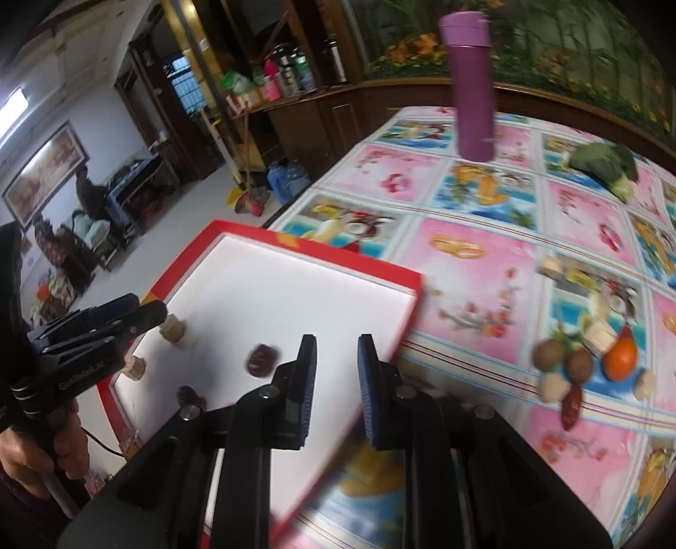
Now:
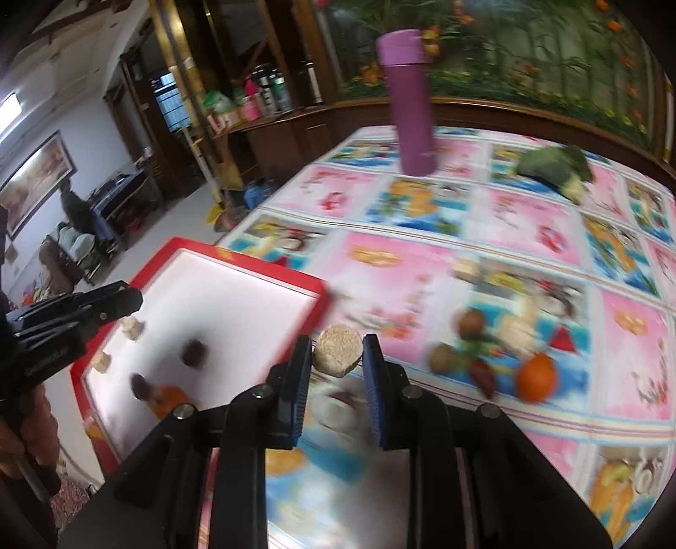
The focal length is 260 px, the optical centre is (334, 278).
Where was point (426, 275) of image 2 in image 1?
[512, 269]
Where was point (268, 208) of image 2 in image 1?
[325, 189]
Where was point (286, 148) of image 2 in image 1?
[311, 127]
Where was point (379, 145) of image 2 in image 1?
[428, 126]
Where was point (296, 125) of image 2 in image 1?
[321, 105]
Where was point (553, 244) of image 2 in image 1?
[612, 243]
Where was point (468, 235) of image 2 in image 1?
[541, 229]
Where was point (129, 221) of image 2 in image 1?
[145, 206]
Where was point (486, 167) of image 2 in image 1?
[540, 157]
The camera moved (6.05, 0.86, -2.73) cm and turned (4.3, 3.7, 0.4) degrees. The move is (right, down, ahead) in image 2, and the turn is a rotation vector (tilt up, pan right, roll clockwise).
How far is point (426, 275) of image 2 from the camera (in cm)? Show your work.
Match in image 1: (512, 269)
Lens distortion: too large to triangulate
Estimated depth ≈ 22.8 cm
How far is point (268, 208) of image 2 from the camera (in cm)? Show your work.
Match in image 1: (325, 189)
Lens distortion: small
Corrected for the turn = (325, 189) rotated by (-4.3, -3.7, -0.4) degrees = (308, 210)
Shift in x = 308 − 268 = 40 px
Pixels from centre = 308 − 334 = -26 px
Depth = (focal length × move right − pixels from centre × move ahead) ÷ shift = (260 × 6.05 − (-26) × (-2.73)) ÷ 40 = (1573 − 70.98) ÷ 40 = 1502.02 ÷ 40 = 37.6 cm
